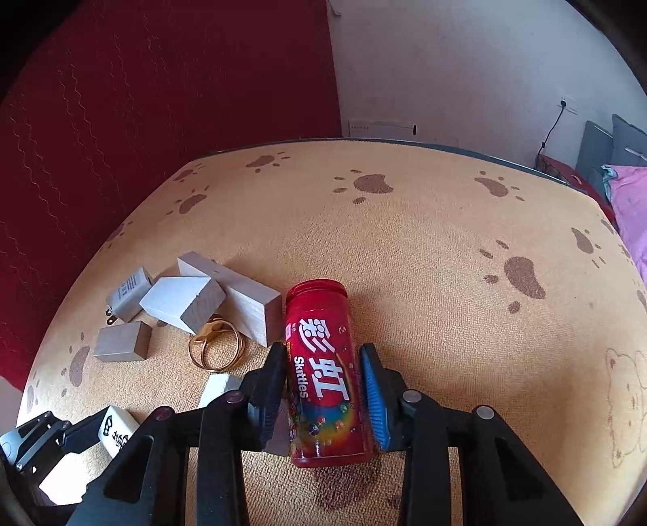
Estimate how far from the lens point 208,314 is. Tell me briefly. Looking through the camera, point 208,314 is about 123 mm away.
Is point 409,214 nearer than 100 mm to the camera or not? No.
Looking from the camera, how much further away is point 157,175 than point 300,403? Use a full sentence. Along the viewing axis, point 157,175 lies beyond point 300,403 by 260 mm.
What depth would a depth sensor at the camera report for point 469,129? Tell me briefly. Point 469,129 lies at roughly 1016 mm from the camera.
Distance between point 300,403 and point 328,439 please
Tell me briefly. distance from point 300,403 to point 328,439 is roughly 19 mm
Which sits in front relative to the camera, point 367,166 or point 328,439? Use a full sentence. Of point 367,166 and point 328,439, the one in front from the camera's view is point 328,439.
